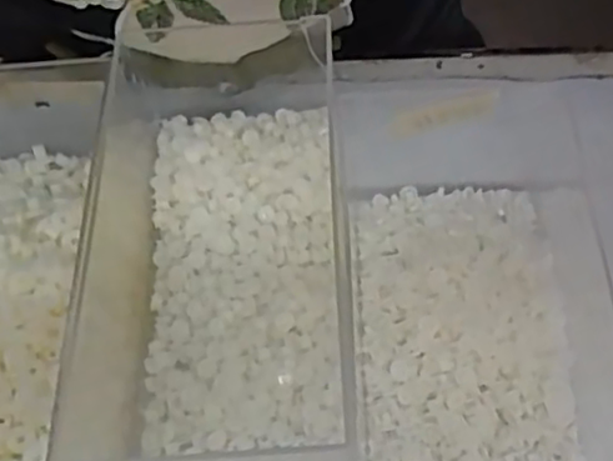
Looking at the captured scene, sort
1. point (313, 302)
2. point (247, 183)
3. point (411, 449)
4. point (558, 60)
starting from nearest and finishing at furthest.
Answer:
point (411, 449), point (313, 302), point (247, 183), point (558, 60)

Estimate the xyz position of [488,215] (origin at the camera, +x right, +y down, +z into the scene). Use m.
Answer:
(0.080, -0.007, 0.312)

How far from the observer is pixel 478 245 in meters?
0.297

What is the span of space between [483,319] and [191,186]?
13.9cm

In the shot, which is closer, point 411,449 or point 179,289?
point 411,449

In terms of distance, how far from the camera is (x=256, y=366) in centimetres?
28.7

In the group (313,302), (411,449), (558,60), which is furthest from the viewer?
(558,60)

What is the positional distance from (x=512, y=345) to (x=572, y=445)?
0.042 m

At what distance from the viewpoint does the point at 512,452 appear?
10.35 inches

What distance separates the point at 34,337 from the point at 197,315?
61 millimetres

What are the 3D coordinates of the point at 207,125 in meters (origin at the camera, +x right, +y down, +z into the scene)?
(-0.044, -0.048, 0.335)

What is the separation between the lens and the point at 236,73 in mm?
336

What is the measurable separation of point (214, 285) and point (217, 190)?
4.3 centimetres

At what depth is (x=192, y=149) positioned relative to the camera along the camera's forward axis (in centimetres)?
32.9

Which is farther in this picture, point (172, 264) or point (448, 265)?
point (172, 264)

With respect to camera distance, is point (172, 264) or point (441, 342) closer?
point (441, 342)

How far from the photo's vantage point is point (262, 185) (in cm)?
32.6

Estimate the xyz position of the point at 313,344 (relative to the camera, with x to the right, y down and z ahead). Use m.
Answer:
(0.003, 0.045, 0.290)

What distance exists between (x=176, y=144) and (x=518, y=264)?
0.159 metres

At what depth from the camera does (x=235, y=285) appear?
1.012 ft

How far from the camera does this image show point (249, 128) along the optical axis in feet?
1.106

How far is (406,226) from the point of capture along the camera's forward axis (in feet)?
1.023

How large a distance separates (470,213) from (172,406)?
5.76 inches
